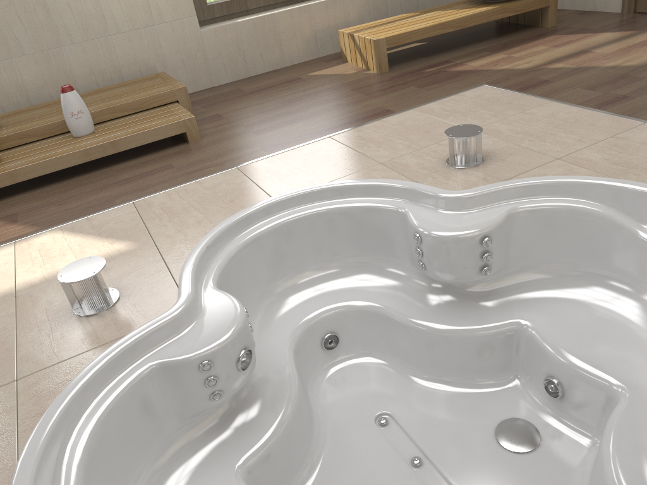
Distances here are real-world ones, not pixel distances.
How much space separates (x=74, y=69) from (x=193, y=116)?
49.0 inches

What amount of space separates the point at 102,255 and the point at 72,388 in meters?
0.76

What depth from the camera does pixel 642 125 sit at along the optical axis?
7.61ft

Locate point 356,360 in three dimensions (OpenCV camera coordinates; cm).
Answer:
(14, 49, 231)

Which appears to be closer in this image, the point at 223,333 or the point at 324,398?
the point at 223,333

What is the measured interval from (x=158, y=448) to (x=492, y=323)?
1.20 metres

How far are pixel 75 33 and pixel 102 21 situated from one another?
19 centimetres

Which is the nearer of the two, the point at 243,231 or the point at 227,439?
the point at 227,439

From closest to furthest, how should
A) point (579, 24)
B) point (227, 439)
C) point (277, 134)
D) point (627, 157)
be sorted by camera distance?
point (227, 439)
point (627, 157)
point (277, 134)
point (579, 24)

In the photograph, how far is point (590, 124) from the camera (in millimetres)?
2424

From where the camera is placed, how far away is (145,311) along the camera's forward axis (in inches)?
68.1

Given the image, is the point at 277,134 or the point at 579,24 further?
the point at 579,24

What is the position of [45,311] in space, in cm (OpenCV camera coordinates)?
(-91, 22, 183)

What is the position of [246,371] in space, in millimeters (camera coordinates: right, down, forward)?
(-238, 399, 1740)

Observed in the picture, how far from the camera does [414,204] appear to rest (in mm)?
2149

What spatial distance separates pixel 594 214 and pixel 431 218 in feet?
1.82

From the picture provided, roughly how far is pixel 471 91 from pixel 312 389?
186 cm

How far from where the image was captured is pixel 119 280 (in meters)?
1.92

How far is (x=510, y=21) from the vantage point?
4.41m

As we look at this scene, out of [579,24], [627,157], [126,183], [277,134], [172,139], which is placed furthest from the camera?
[579,24]

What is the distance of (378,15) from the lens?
4.55 m

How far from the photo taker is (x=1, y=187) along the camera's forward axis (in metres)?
2.97

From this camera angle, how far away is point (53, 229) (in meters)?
2.38
